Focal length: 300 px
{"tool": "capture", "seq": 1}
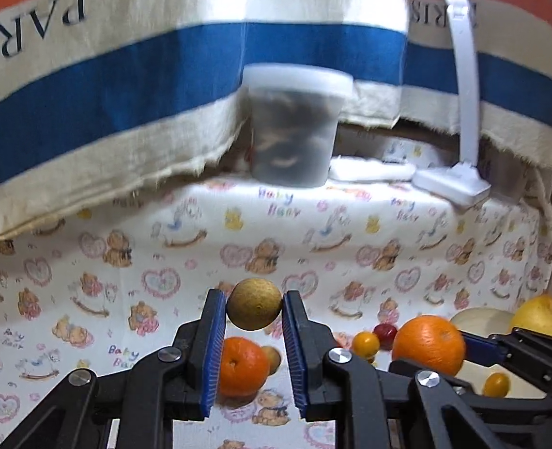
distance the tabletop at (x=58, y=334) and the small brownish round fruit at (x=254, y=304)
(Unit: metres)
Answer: Estimated: 0.243 m.
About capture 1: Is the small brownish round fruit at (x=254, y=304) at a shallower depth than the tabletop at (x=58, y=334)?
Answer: yep
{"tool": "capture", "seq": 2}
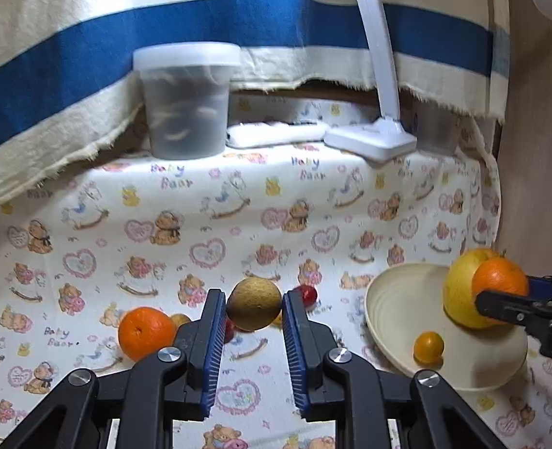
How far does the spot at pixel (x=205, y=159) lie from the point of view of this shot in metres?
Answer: 0.267 m, roughly.
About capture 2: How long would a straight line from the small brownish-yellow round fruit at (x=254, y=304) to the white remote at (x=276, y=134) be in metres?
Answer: Approximately 0.243 m.
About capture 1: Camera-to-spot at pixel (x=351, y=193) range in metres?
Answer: It's 0.275 m away.
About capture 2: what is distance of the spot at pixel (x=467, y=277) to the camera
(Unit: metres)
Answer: Maybe 0.252 m.
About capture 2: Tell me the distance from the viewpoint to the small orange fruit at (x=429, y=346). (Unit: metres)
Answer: 0.216 m, roughly.
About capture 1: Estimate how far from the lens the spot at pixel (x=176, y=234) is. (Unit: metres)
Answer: I'd say 0.239 m.
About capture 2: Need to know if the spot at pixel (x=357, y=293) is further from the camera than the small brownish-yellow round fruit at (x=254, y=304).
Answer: yep
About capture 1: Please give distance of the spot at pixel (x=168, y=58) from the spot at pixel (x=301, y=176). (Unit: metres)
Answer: Best guess: 0.152 m.
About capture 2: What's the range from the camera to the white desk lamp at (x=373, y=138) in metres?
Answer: Depth: 0.309 m.
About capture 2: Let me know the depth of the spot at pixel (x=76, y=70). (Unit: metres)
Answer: The spot at pixel (x=76, y=70) sits about 0.167 m away.
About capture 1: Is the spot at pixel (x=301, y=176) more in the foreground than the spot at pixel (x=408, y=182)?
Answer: yep
